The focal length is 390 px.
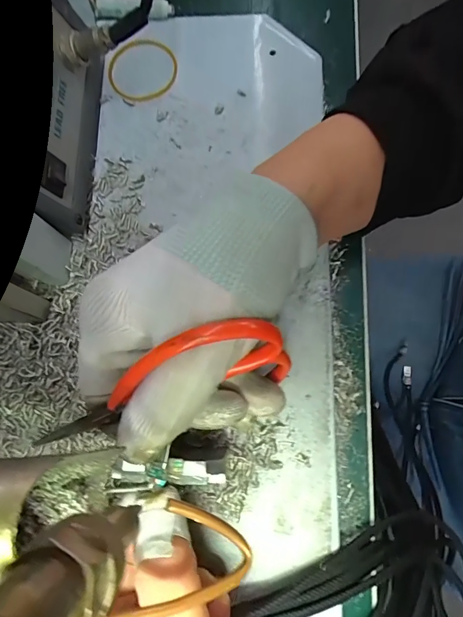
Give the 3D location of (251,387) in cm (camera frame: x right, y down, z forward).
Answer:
(0.9, 3.4, 16.8)

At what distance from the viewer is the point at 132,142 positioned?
24.4cm

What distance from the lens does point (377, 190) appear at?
0.184 meters

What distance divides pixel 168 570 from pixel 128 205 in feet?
0.620

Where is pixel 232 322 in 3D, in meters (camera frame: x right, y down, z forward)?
(0.000, 0.005, 0.139)

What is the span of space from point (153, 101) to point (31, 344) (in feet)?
0.557

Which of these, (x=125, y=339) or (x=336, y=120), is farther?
(x=336, y=120)

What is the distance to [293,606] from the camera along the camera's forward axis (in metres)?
0.178

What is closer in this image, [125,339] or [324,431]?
[125,339]

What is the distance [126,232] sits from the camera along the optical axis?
0.760 ft

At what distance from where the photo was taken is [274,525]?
0.643ft

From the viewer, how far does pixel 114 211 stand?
236 mm

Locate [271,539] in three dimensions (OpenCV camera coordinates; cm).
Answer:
(2.0, 11.7, 19.5)

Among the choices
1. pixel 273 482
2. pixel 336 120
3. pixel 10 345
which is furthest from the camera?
pixel 10 345

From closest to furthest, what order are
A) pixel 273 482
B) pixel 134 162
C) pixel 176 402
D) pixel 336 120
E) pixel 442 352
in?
1. pixel 176 402
2. pixel 336 120
3. pixel 273 482
4. pixel 134 162
5. pixel 442 352

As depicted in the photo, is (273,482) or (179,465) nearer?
(179,465)

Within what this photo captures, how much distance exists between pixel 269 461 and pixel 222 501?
31mm

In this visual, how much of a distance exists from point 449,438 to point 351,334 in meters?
0.214

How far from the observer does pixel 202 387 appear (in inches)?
5.67

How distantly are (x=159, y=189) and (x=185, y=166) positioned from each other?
0.022m

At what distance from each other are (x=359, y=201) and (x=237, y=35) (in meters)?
0.166

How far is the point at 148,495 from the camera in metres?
0.155

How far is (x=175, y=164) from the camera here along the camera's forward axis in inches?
9.49
